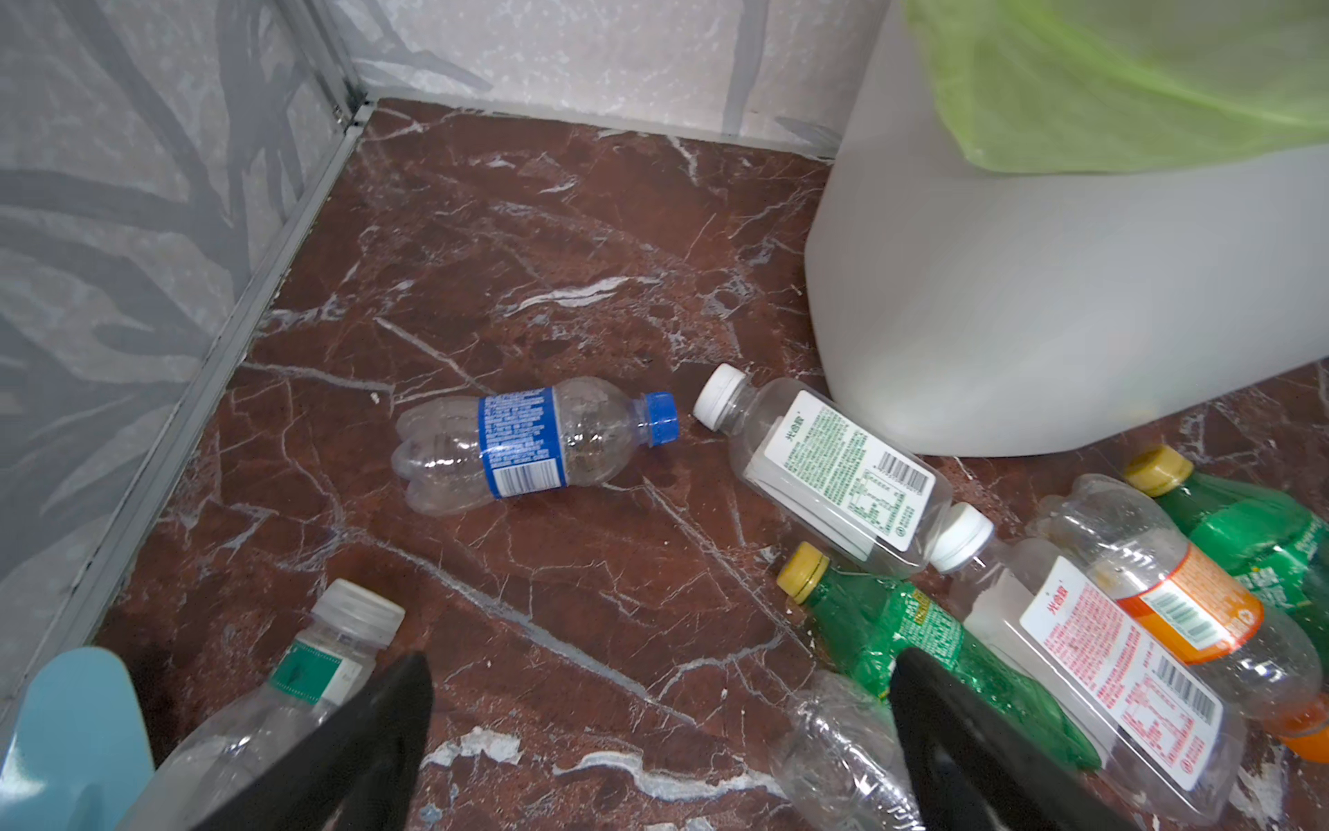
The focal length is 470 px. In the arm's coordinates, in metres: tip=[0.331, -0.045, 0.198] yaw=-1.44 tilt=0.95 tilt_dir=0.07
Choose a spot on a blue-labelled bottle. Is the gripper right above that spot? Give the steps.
Blue-labelled bottle: pixel (486, 448)
Spot straight below the gripper: (629, 678)
Gap right in the picture ≈ -0.081 m
Gap up in the picture ≈ 0.102 m
Picture right, in the arm's axes = (cos(yaw), sin(yaw)) = (cos(-1.44), sin(-1.44)) = (0.130, -0.991)
Picture up, in the arm's axes = (-sin(yaw), cos(yaw)) = (0.991, 0.130)
Move = gap right × picture right + gap up × picture up = -0.081 × (0.130, -0.991) + 0.102 × (0.991, 0.130) = (0.091, 0.094) m
Target = tip + move = (0.331, -0.045) + (0.091, 0.094) = (0.422, 0.049) m
Distance to move = √(0.091² + 0.094²) = 0.131 m
Lined up (within 0.02 m)? 0.131 ≥ 0.02, so no
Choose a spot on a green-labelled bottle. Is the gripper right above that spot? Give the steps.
Green-labelled bottle: pixel (874, 615)
Spot straight below the gripper: (629, 678)
Gap right in the picture ≈ 0.131 m
Gap up in the picture ≈ 0.027 m
Picture right, in the arm's axes = (cos(yaw), sin(yaw)) = (cos(-1.44), sin(-1.44)) = (0.130, -0.991)
Picture up, in the arm's axes = (-sin(yaw), cos(yaw)) = (0.991, 0.130)
Move = gap right × picture right + gap up × picture up = 0.131 × (0.130, -0.991) + 0.027 × (0.991, 0.130) = (0.044, -0.126) m
Target = tip + move = (0.331, -0.045) + (0.044, -0.126) = (0.375, -0.171) m
Distance to move = √(0.044² + (-0.126)²) = 0.133 m
Lined up (within 0.02 m)? 0.133 ≥ 0.02, so no
